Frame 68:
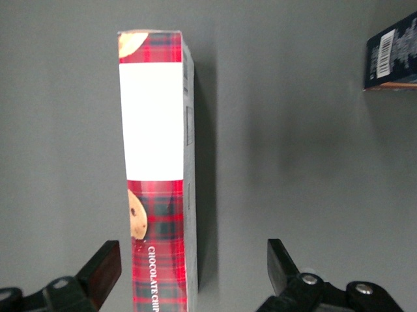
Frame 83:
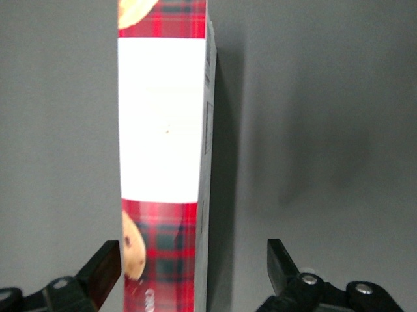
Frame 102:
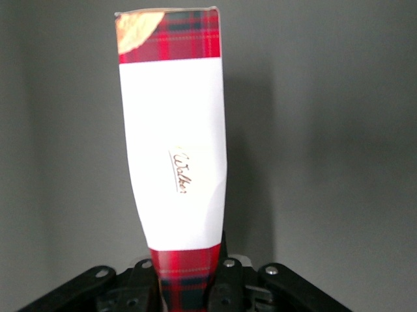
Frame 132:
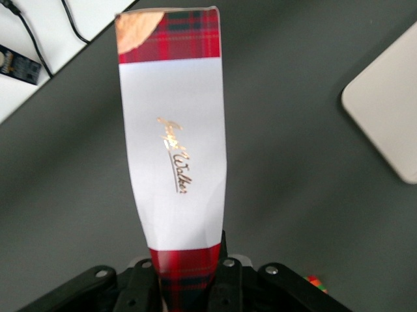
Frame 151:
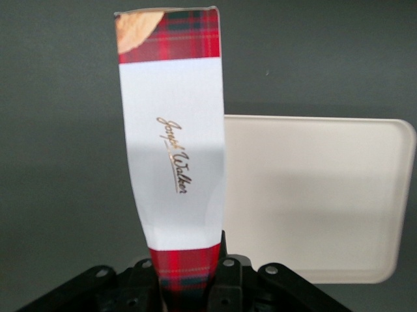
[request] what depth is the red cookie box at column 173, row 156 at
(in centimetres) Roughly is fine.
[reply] 10 cm
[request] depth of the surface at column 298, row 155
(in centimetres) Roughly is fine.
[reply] 40 cm
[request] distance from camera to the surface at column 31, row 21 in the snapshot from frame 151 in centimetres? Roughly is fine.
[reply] 34 cm
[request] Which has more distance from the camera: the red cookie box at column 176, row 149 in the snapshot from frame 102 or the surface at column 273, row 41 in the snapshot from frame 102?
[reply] the surface at column 273, row 41 in the snapshot from frame 102
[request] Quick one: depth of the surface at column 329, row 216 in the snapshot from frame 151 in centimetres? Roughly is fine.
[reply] 42 cm
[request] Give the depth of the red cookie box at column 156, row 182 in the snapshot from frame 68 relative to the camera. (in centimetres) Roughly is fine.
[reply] 16 cm
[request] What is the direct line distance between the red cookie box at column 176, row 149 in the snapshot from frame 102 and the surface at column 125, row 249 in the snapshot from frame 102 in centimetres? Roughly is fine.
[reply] 20 cm
